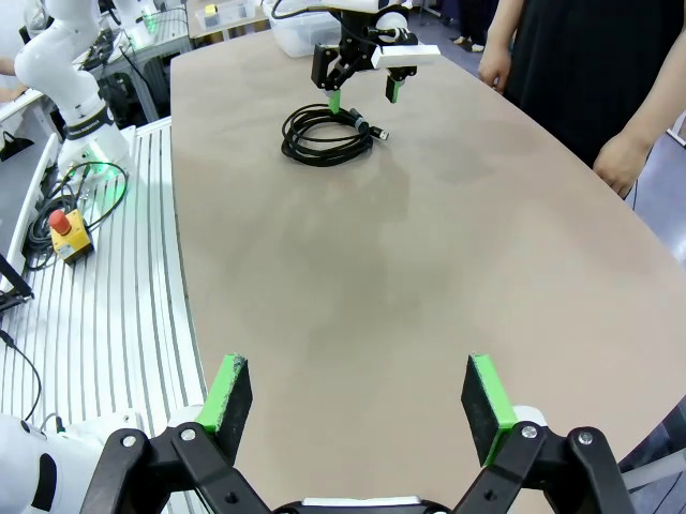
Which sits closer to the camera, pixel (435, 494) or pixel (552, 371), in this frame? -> pixel (435, 494)
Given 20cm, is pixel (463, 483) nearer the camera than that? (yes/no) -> no
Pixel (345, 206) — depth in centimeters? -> 47.7
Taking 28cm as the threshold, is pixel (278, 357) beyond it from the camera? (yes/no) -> yes
